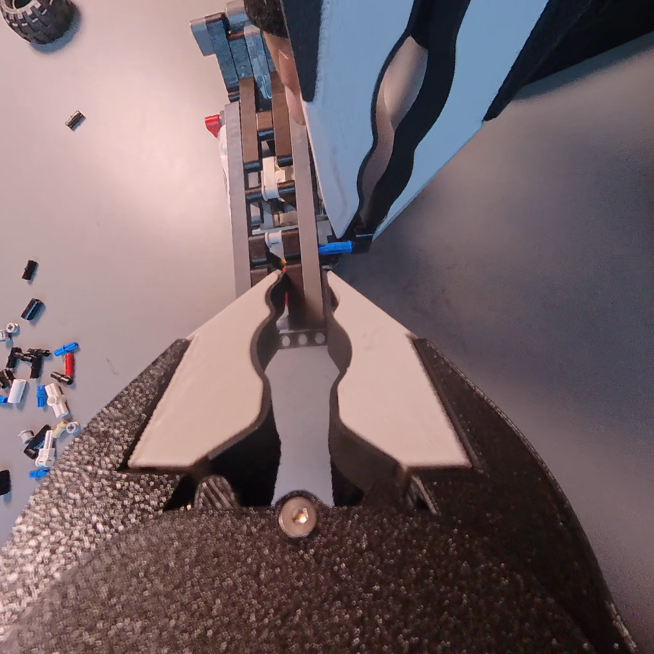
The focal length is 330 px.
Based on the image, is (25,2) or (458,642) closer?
(458,642)

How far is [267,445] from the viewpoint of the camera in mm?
74

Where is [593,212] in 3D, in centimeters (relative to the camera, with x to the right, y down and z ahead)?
(15.6, -6.8, 19.9)

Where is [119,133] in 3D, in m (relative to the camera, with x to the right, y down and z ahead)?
(-0.168, -0.157, 0.247)

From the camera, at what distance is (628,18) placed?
19.5 centimetres

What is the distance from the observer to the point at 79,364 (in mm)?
230

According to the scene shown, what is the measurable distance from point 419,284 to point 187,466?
0.176 meters

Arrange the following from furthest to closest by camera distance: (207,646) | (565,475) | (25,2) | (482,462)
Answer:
(25,2), (565,475), (482,462), (207,646)

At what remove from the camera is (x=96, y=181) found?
24.6 cm

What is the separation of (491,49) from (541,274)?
0.138 metres

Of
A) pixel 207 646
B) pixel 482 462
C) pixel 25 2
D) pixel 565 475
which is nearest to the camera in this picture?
pixel 207 646

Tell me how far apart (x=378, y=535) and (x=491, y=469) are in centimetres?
2.8

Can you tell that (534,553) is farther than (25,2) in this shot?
No

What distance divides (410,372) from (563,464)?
0.158 metres

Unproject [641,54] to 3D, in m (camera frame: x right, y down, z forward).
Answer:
(0.193, -0.168, 0.205)

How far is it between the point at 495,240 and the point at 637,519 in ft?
0.529

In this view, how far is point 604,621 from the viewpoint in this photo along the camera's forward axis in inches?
1.96

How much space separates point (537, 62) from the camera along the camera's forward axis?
0.102m

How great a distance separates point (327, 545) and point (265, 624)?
12 mm

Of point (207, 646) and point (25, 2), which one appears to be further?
point (25, 2)

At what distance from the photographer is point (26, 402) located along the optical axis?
0.761 feet

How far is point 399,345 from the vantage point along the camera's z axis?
0.314 feet

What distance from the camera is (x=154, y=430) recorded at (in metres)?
0.069
